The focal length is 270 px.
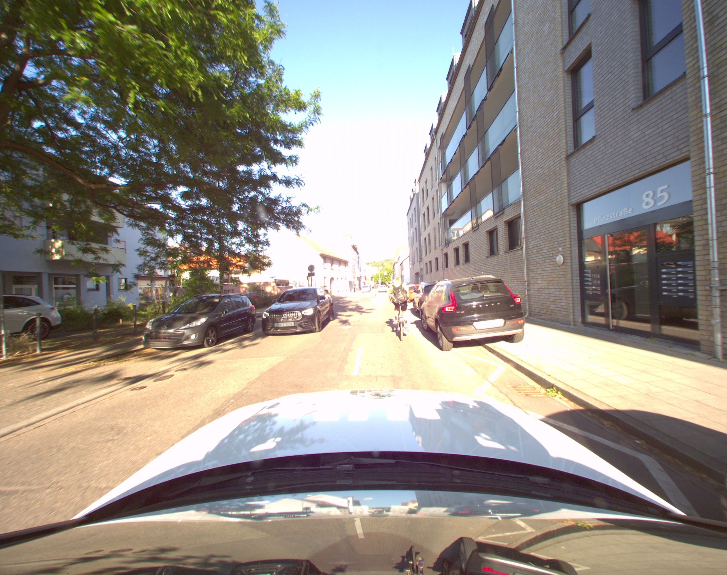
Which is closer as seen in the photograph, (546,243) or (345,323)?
(546,243)

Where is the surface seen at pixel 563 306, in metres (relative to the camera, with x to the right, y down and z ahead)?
(5.61, 0.59, 7.84)

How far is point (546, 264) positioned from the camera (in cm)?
859

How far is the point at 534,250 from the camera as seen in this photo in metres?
9.23

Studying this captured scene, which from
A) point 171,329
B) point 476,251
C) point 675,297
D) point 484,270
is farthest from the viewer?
point 476,251

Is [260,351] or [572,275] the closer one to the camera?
[260,351]

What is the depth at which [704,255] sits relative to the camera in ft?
14.3

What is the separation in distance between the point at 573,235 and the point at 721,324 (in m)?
3.85

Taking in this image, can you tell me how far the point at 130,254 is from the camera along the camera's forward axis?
80.8 feet

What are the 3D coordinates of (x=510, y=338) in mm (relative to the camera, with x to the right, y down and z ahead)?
(3281, 1209, 6306)

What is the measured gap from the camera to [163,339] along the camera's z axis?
23.9ft

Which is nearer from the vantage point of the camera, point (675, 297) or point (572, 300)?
point (675, 297)

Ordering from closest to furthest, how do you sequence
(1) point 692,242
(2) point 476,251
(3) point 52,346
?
(1) point 692,242 < (3) point 52,346 < (2) point 476,251

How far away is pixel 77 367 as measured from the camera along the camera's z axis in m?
5.84

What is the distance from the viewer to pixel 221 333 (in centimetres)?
854

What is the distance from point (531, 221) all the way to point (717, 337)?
588cm

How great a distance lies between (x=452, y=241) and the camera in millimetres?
19540

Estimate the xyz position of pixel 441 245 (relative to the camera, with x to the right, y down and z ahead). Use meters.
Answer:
(6.16, -3.34, 23.00)

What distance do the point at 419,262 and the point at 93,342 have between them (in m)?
33.6

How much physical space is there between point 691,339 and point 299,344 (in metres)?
8.07

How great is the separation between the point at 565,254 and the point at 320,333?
769 cm

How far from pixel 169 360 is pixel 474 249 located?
14.2 m

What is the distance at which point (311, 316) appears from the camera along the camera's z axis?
938 cm
